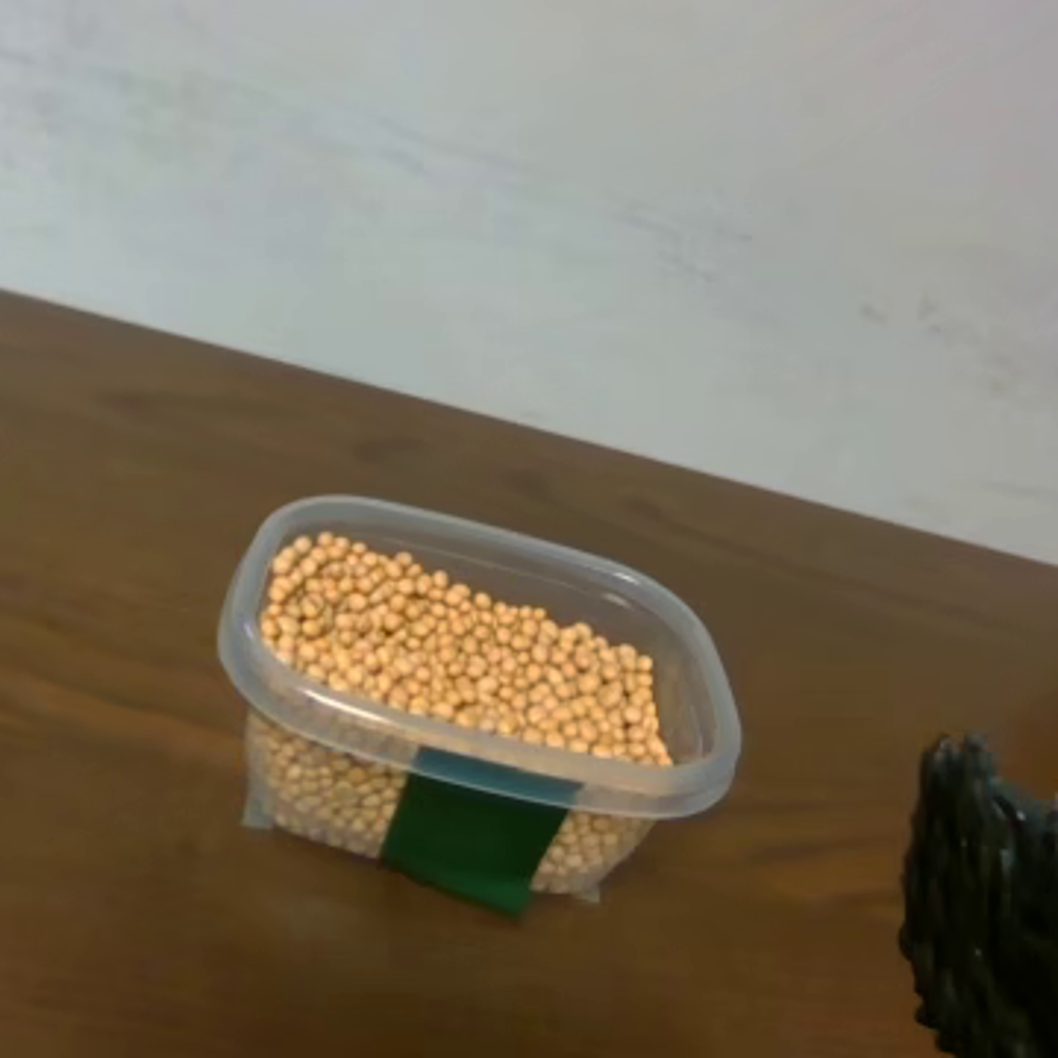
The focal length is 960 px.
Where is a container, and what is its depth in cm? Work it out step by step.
Location: (321, 730)
Endpoints: (219, 639), (733, 767)
Apparent span = √((733 - 219)² + (767 - 639)²) = 530 px
Actual span ≈ 14.7 cm
Depth = focal length × actual span / apparent span = 960 × 14.7 / 530 = 26.6 cm
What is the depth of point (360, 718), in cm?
24.9
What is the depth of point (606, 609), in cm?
34.4
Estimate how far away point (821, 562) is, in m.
0.577
